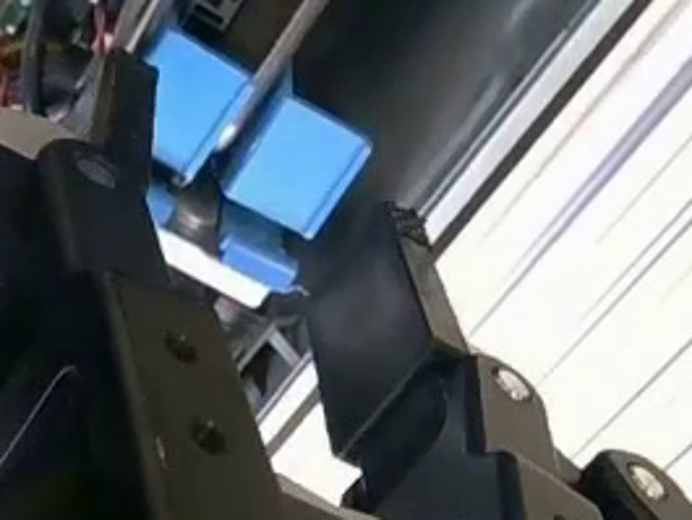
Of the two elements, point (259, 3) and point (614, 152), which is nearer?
point (259, 3)

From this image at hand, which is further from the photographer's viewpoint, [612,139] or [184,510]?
[612,139]

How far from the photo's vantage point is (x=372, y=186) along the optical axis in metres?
0.245

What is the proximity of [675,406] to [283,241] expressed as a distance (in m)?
0.287

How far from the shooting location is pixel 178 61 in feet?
0.662

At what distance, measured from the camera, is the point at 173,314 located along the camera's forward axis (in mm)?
94

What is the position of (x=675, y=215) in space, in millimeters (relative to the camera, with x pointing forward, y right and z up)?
(411, 124, 17)

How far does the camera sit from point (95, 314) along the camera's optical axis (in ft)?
0.297

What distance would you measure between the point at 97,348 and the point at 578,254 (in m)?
0.348

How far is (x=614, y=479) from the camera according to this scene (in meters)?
0.121

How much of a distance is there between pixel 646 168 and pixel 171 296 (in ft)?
1.081

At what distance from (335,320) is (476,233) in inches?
10.11

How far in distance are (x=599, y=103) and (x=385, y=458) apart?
0.276 m

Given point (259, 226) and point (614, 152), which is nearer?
point (259, 226)

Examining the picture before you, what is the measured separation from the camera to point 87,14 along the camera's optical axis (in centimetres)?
28.8

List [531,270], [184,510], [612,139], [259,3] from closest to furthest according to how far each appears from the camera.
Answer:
[184,510] → [259,3] → [612,139] → [531,270]

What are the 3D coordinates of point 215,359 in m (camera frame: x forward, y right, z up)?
(0.092, -0.012, -0.009)

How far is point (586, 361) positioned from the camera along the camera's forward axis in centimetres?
44.5

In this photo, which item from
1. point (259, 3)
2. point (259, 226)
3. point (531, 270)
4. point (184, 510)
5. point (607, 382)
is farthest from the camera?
point (607, 382)

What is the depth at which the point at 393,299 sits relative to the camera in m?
0.147

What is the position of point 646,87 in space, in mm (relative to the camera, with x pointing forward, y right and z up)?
(381, 106, 62)

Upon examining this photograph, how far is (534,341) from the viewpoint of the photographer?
0.437 meters
